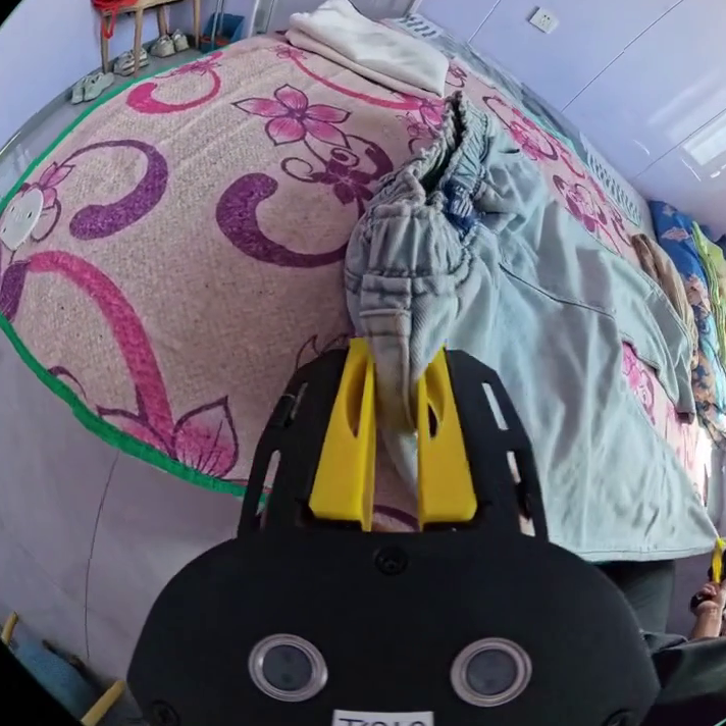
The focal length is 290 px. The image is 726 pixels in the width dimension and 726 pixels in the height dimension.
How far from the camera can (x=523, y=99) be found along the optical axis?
87.5 centimetres

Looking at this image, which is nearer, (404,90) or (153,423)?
(153,423)

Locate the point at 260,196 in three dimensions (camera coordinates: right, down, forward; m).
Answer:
(-0.124, -0.188, 0.288)

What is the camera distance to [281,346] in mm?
261

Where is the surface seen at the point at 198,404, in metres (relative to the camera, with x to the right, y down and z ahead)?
(-0.150, 0.039, 0.239)

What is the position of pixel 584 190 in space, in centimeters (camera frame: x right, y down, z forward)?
(78.0, -61.1, 70.0)

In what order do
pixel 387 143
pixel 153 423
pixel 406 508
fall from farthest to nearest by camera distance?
pixel 387 143 → pixel 406 508 → pixel 153 423

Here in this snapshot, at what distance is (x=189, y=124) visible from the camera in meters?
0.272

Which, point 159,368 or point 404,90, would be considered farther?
point 404,90

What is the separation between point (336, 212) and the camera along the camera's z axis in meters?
0.317

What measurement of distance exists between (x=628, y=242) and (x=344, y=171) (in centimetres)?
119.6

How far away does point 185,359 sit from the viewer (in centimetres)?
23.6

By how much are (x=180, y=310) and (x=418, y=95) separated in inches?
26.03

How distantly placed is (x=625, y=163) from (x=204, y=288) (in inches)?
97.41

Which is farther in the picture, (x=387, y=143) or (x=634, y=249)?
(x=634, y=249)

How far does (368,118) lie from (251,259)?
1.263 feet

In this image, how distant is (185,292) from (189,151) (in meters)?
0.208

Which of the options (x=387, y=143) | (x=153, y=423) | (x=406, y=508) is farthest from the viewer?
(x=387, y=143)

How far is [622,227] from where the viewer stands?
79.3 centimetres

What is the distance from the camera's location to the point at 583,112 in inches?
39.05

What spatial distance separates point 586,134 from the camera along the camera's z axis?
3.597 feet

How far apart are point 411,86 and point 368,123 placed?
21.6cm

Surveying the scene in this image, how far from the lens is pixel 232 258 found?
0.260 m
